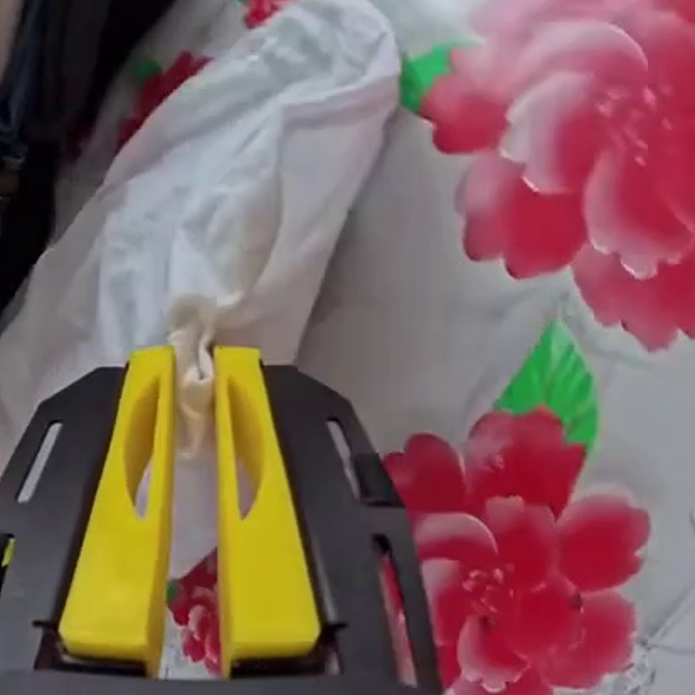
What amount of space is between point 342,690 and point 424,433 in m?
0.167

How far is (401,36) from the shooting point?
0.244m

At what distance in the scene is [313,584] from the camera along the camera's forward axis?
0.067 metres

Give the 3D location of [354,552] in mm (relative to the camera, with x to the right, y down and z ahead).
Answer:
(3, 32, 72)

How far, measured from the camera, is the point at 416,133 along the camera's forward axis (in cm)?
23.4

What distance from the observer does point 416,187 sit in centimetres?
23.0

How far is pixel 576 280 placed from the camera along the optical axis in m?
0.187

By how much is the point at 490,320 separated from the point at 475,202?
54 millimetres

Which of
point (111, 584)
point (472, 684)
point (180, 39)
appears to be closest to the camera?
point (111, 584)

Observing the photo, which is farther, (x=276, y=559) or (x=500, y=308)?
(x=500, y=308)

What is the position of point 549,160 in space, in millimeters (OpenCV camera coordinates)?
(93, -78, 197)

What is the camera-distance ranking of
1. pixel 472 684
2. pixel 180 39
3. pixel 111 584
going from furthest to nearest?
pixel 180 39, pixel 472 684, pixel 111 584

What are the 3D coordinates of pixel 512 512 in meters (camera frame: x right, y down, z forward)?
(0.071, 0.064, 0.187)

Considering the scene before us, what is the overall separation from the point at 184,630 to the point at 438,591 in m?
0.169

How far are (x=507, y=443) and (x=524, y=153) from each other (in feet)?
0.402

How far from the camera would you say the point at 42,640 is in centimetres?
4.6

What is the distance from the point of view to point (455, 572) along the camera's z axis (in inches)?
7.62

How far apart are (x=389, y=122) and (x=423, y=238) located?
0.071 m

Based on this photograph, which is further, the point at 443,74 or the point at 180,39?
the point at 180,39

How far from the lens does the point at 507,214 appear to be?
20.5 centimetres

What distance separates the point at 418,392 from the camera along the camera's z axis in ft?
0.713

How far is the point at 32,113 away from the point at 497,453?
0.543 metres

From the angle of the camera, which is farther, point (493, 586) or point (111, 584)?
point (493, 586)
